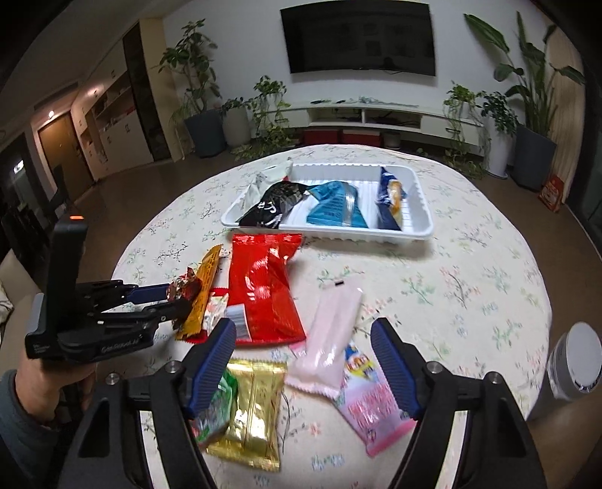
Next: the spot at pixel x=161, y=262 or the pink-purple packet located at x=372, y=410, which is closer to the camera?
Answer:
the pink-purple packet located at x=372, y=410
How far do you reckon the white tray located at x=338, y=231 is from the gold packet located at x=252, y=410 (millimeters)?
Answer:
196 millimeters
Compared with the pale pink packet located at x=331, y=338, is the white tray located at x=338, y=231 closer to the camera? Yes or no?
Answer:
no
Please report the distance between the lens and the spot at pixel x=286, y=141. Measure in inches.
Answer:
82.9 inches
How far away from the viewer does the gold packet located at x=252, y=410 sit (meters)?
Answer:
0.139 meters
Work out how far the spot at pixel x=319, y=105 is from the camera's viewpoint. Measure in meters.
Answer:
1.787 meters
